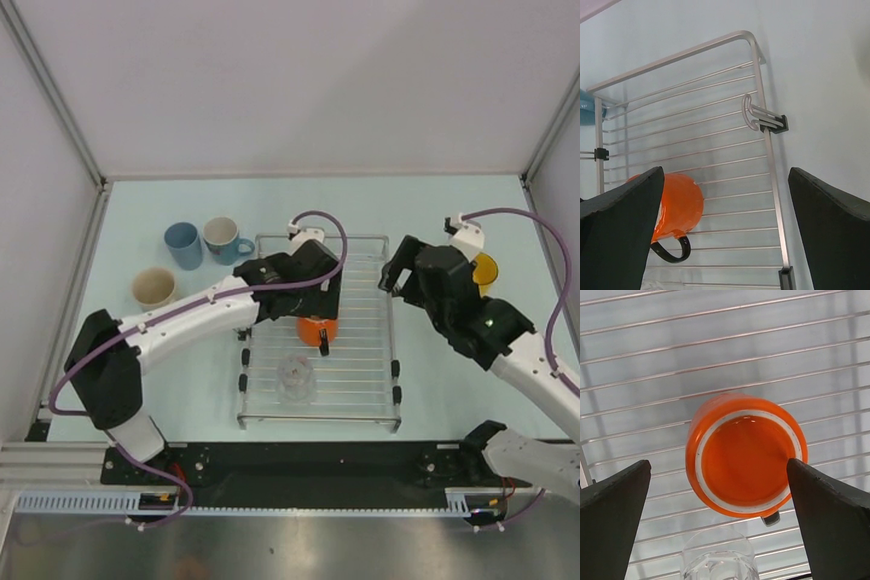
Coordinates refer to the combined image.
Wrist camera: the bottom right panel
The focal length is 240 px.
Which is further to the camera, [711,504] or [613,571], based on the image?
[711,504]

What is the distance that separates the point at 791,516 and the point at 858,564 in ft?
0.826

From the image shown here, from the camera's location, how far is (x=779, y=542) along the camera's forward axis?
12.54 inches

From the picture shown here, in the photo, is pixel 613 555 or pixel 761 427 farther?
pixel 761 427

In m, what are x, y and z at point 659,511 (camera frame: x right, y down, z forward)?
(-0.081, 0.096, 0.292)

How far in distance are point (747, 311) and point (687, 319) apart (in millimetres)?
65

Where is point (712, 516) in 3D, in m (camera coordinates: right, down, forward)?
(-0.017, 0.105, 0.301)

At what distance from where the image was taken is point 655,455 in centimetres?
27.8

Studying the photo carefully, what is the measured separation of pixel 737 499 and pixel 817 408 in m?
0.181

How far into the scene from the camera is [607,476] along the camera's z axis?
0.276 m

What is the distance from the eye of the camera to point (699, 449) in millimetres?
152

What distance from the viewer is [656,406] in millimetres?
267

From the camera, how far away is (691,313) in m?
0.251

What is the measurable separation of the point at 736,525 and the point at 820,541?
0.220 m

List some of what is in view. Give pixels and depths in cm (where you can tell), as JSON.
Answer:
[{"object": "mug", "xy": [742, 454], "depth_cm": 15.6}, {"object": "glass", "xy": [719, 560]}]

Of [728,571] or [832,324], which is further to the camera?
[832,324]

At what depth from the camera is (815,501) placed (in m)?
0.106

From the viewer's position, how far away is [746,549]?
0.241 meters
